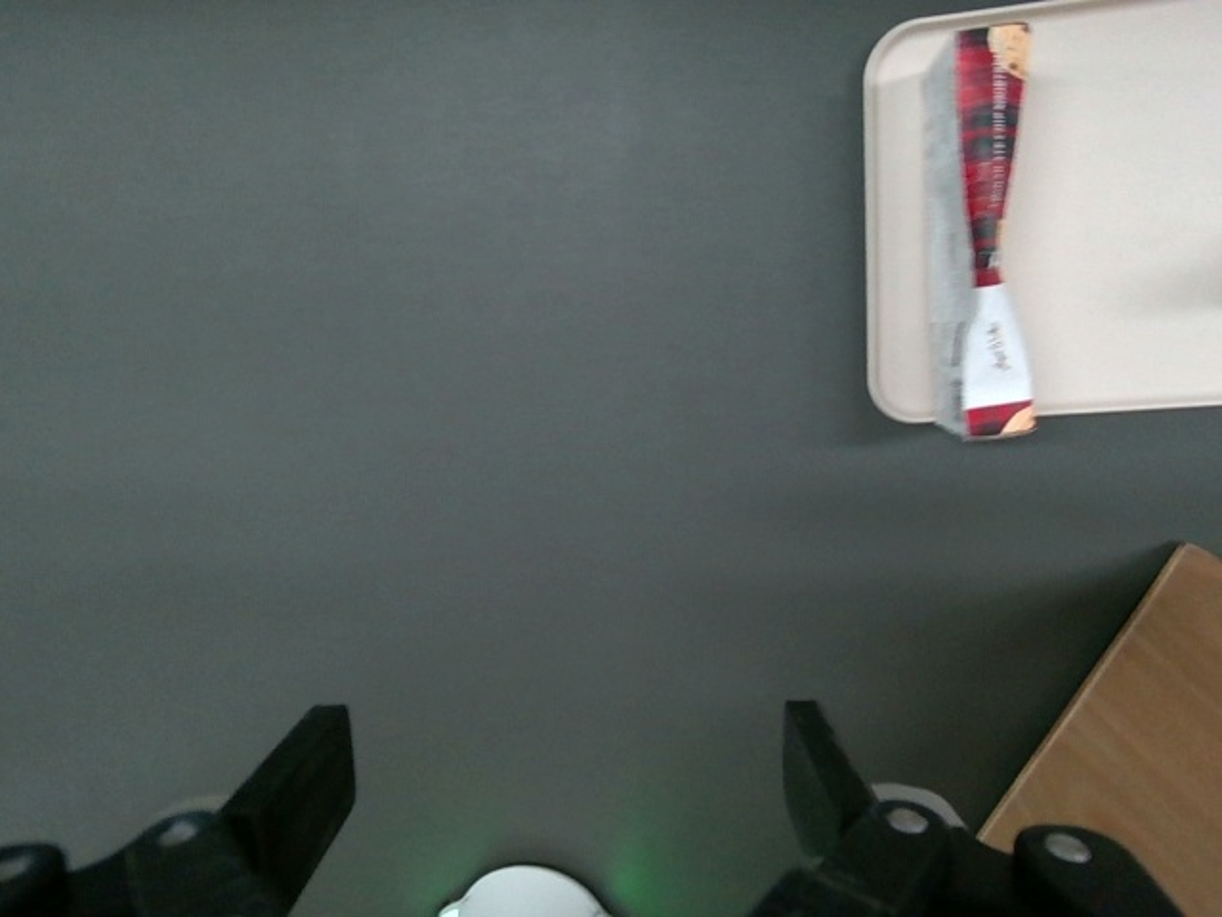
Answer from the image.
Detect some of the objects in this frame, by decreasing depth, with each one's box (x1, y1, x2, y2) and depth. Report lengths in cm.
1. white plastic tray: [865, 0, 1222, 422], 49.9 cm
2. brown wooden board: [981, 544, 1222, 915], 49.6 cm
3. red plaid snack box: [924, 23, 1035, 439], 41.3 cm

